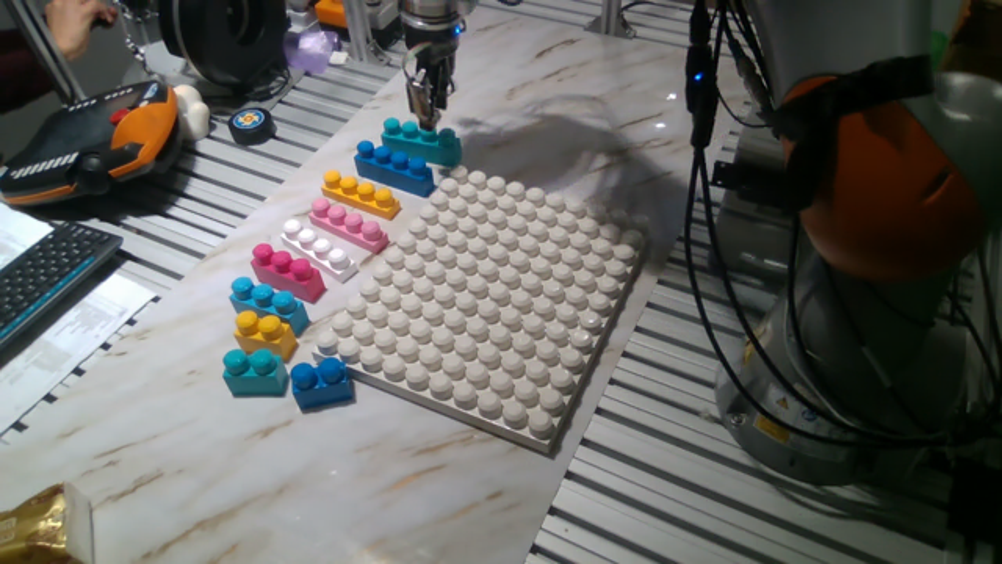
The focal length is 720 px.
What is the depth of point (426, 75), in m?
0.99
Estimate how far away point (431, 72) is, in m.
0.99
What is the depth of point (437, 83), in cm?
101.1
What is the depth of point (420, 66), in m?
0.98
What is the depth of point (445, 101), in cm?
109.8
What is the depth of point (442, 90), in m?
1.08
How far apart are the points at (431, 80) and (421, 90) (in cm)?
3.8
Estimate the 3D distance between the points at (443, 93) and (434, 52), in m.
0.13
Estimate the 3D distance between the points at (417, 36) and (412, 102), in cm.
9.1
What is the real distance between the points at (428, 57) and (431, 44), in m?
0.02
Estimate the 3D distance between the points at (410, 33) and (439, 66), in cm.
6.4
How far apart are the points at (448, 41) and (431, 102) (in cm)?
9.7
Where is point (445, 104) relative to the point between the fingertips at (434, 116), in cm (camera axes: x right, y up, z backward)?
1.6, 2.2, -1.1
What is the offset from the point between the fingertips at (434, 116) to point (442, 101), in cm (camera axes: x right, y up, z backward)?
1.1, 2.6, -0.9
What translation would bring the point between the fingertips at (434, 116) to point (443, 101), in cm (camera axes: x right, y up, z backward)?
1.4, 2.6, -0.8
